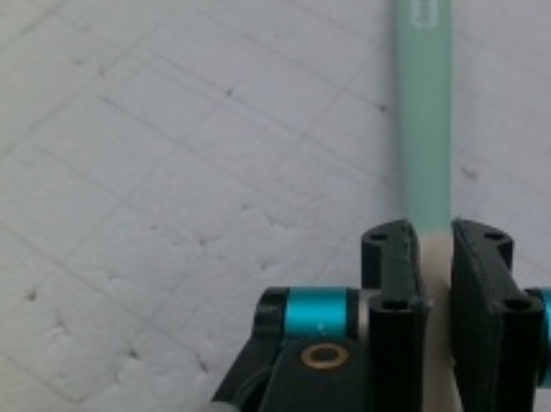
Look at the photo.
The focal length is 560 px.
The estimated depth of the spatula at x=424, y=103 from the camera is 13.7 centimetres.
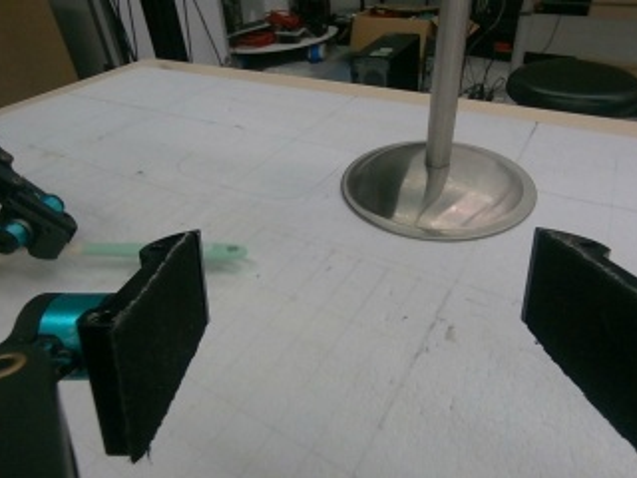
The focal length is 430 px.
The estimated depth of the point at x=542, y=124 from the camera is 41.4 centimetres.
